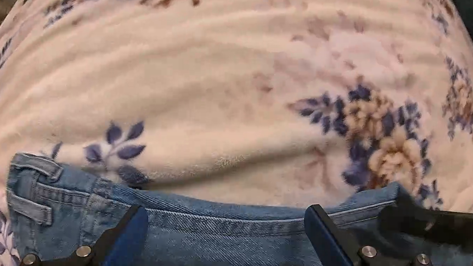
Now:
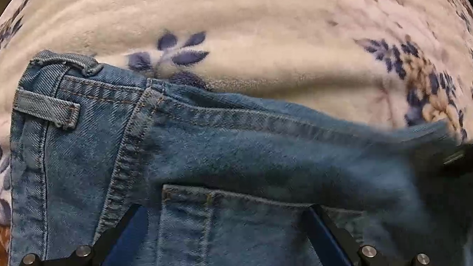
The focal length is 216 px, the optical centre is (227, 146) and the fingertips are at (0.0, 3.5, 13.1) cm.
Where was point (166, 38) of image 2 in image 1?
[112, 131]
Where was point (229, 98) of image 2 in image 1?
[160, 200]
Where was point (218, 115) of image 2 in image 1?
[150, 215]
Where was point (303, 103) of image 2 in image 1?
[228, 193]
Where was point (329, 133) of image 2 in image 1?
[249, 227]
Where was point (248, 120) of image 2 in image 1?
[174, 220]
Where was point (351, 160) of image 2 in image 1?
[274, 249]
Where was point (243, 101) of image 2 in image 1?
[171, 203]
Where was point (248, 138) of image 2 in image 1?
[176, 237]
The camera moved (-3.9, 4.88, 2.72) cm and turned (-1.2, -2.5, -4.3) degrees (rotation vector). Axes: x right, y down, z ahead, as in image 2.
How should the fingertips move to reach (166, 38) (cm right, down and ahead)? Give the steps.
In image 1: (112, 131)
Lens distortion: too large to triangulate
Estimated depth ~ 12.2 cm
Right of the camera ~ -3.9 cm
Down from the camera ~ -6.9 cm
Offset = (right, down, depth) - fingertips = (-3.9, -6.9, 12.2) - (0.0, 3.5, 13.1) = (-3.9, -10.4, -0.9) cm
Would the fingertips close on that exact spot? no
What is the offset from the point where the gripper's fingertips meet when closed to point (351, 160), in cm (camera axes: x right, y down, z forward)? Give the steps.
In image 1: (274, 249)
Lens distortion: too large to triangulate
Estimated depth ~ 11.3 cm
Right of the camera ~ 7.4 cm
Down from the camera ~ 0.8 cm
Offset = (right, down, depth) - fingertips = (7.4, 0.8, 11.3) - (0.0, 3.5, 13.1) = (7.4, -2.7, -1.8) cm
Would the fingertips close on that exact spot? no
